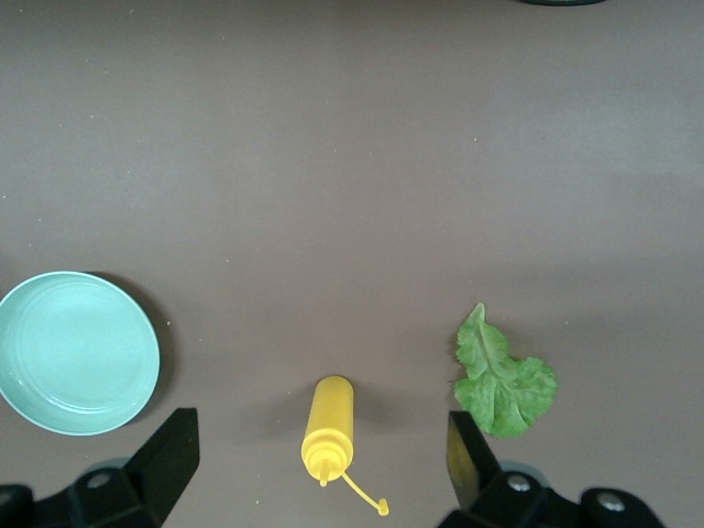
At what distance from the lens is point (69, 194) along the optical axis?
490mm

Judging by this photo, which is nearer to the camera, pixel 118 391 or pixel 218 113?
pixel 218 113

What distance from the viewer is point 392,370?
517 mm

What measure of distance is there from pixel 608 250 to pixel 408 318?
247 mm

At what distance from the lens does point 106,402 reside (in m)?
0.518

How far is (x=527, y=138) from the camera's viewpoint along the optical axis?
1.568ft

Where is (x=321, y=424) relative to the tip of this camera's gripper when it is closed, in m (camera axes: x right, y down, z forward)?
(-0.020, 0.089, 0.234)

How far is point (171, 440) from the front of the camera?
127 millimetres

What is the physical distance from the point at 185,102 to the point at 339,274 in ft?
0.853

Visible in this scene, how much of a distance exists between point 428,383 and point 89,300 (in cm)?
41.7

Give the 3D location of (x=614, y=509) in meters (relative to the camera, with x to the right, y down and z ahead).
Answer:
(0.056, 0.053, 0.091)

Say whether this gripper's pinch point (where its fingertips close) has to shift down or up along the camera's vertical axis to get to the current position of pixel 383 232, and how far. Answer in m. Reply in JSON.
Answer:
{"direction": "up", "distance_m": 0.098}

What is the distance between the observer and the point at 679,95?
18.51 inches

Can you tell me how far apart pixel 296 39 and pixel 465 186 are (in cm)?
24.9

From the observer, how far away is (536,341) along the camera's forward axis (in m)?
0.511

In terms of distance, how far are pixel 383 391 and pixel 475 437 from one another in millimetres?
407

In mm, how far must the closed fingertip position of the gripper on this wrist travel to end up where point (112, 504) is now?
81

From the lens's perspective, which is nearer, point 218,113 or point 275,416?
point 218,113

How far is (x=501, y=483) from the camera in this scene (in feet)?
0.343

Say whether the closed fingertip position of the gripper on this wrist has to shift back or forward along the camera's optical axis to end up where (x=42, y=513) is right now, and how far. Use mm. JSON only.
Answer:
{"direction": "back", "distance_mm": 64}

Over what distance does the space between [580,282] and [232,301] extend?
413 millimetres

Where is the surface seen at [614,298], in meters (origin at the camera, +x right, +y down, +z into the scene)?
(0.309, 0.039, 0.503)

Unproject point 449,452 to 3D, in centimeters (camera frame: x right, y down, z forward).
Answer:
(3.2, 6.4, 14.5)

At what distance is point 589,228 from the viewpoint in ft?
1.613

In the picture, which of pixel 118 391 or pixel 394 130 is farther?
pixel 118 391
